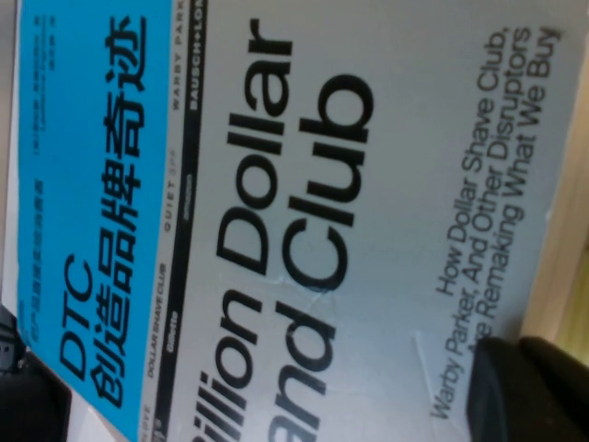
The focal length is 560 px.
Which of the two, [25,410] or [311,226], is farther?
[25,410]

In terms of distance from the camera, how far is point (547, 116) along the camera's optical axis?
11.1cm

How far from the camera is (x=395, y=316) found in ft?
0.45

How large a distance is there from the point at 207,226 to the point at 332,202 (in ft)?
0.17

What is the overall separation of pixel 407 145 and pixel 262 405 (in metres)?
0.09

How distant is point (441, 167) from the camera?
0.409 ft

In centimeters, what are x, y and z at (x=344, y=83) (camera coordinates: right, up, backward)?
(1.3, 3.7, -13.8)

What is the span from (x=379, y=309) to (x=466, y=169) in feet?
0.13

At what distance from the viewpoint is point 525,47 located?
112 mm

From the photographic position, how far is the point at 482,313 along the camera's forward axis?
0.403ft

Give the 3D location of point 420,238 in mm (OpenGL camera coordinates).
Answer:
(30, -1, -130)

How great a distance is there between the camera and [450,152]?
123 millimetres

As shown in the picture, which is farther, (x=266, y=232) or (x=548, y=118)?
(x=266, y=232)

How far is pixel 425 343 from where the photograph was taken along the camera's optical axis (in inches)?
5.20

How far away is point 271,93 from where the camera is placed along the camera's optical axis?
154 mm

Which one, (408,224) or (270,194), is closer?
(408,224)

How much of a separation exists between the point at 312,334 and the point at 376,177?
0.157 feet

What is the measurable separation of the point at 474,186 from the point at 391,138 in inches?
0.90

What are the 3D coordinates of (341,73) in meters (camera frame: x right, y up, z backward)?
(0.012, 0.039, -0.138)

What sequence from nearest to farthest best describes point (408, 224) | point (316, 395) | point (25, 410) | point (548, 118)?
point (548, 118) → point (408, 224) → point (316, 395) → point (25, 410)

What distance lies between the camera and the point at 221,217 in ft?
0.57

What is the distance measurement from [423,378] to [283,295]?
4.5 centimetres

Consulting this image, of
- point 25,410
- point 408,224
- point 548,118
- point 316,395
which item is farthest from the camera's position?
point 25,410
